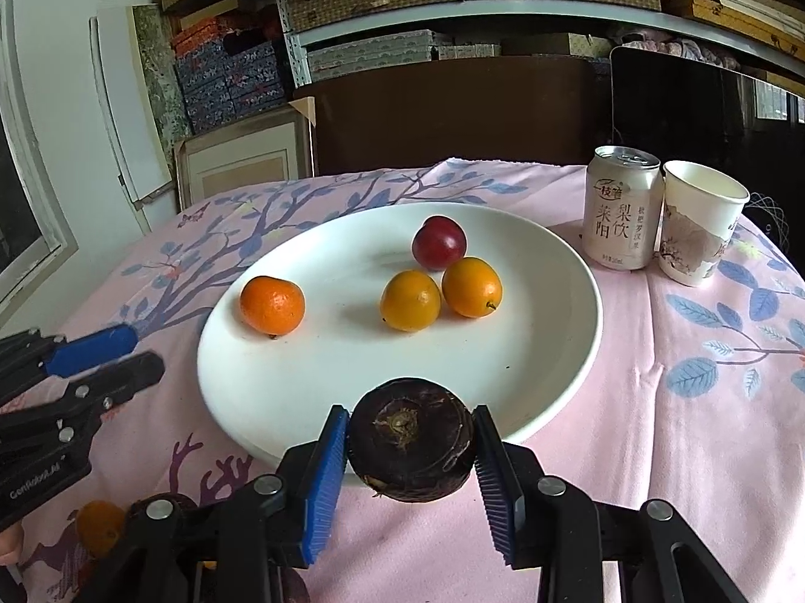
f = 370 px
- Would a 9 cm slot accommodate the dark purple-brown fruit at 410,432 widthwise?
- yes
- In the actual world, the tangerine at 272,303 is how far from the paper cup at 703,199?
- ~29.7 cm
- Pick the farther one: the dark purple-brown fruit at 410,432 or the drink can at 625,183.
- the drink can
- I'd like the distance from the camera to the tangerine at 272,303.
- ~22.7 cm
